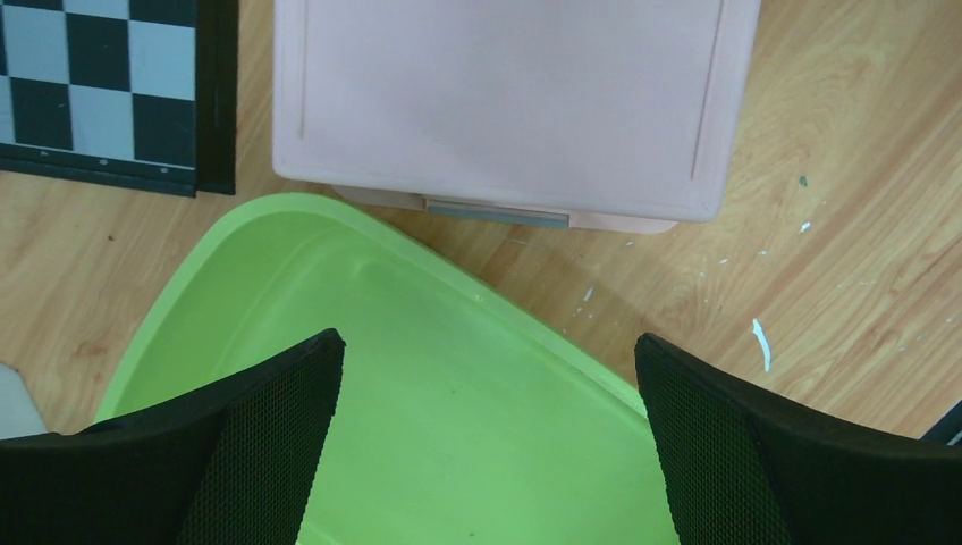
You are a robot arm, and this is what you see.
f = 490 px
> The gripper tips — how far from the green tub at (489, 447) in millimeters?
194
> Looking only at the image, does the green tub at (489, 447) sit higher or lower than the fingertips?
lower
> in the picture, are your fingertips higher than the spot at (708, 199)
no
